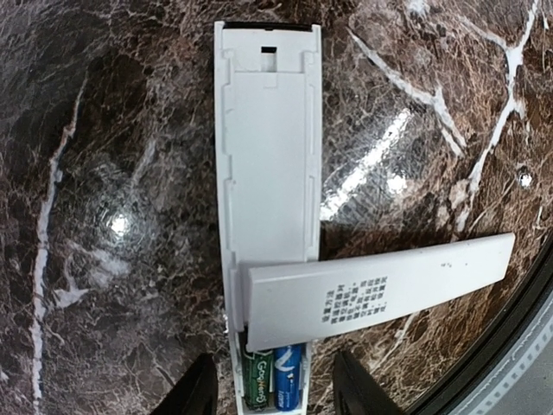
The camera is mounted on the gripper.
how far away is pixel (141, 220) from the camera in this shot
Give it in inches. 3.9 in.
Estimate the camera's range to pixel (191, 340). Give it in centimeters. 11.4 cm.
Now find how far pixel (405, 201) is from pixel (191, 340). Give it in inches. 4.2 in.
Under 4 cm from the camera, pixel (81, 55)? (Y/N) N.
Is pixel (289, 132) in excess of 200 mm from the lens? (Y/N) N.
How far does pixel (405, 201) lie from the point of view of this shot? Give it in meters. 0.113 m.
